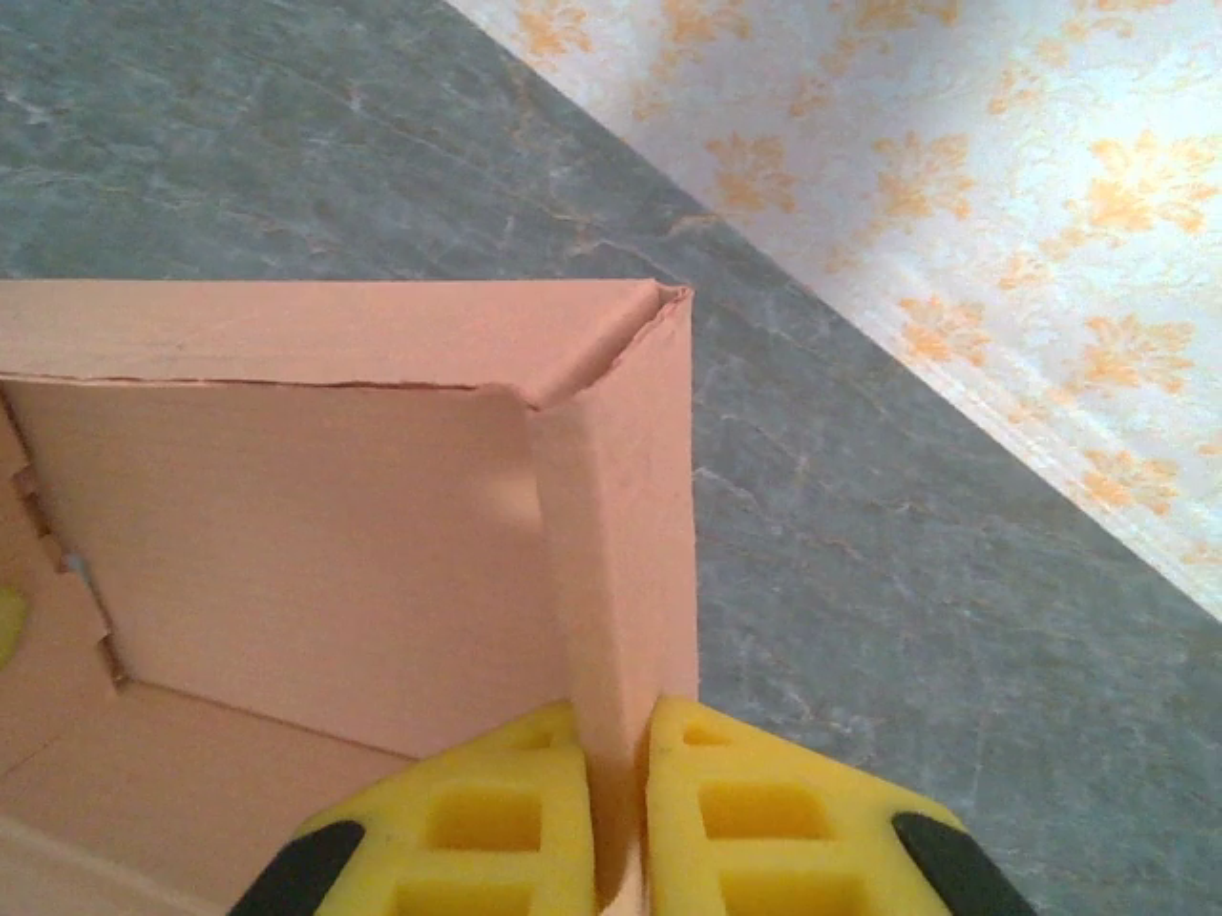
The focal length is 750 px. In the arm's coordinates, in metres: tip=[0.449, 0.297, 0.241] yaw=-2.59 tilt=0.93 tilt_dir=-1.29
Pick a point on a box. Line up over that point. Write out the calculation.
Box: pixel (621, 575)
Spot straight below the gripper: (421, 772)
Gap right in the picture: about -0.010 m (measured parallel to the ground, though from here the point appears right of the landing spot)
Gap up in the picture: about 0.013 m
Picture right, in the arm's axes = (cos(yaw), sin(yaw)) = (cos(-2.59), sin(-2.59)) = (-0.852, -0.524)
Picture up, in the arm's axes = (-sin(yaw), cos(yaw)) = (0.524, -0.852)
Move = gap right * picture right + gap up * picture up = -0.010 * (-0.852, -0.524) + 0.013 * (0.524, -0.852) = (0.015, -0.006) m
Target = tip + move = (0.449, 0.297) + (0.015, -0.006) = (0.464, 0.291) m
Length of the move = sqrt(0.015^2 + (-0.006)^2) = 0.016 m
Lined up before the move (within 0.02 m)? 0.016 < 0.02, so yes
